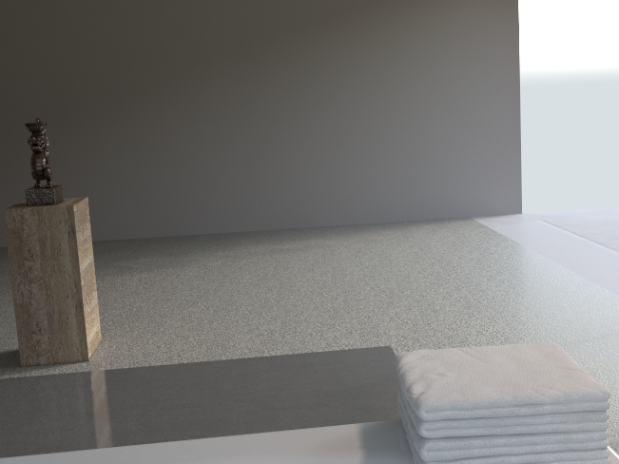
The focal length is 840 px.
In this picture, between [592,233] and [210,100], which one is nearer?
[592,233]

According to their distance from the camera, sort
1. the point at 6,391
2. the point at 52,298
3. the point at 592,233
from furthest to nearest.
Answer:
the point at 592,233 > the point at 52,298 > the point at 6,391

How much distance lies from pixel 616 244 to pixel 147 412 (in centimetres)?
384

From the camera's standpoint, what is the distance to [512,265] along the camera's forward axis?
17.4ft

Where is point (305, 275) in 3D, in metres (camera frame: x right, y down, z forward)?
(-0.02, 0.27, 5.38)

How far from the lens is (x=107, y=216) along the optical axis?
7.23 m

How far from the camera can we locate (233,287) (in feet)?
16.9

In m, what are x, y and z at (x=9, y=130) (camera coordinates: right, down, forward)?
(-2.44, -0.82, 7.07)

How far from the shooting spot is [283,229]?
731cm

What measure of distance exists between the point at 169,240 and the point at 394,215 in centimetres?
193

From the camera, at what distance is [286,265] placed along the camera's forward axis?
225 inches

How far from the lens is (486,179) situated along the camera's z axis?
7.41 metres

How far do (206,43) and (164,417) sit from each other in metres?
4.59

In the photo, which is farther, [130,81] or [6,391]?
[130,81]

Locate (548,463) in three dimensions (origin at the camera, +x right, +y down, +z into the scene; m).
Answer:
(0.38, 0.37, 1.32)

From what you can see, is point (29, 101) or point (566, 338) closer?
point (566, 338)

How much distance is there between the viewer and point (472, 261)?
548cm

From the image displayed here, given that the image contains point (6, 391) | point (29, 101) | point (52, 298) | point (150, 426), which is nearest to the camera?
point (150, 426)

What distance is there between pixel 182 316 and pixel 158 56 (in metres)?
3.21

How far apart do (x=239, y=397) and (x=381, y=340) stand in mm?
867

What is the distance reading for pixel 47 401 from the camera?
10.9 feet

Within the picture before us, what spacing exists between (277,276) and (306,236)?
1.53 metres

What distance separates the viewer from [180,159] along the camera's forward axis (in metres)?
7.20
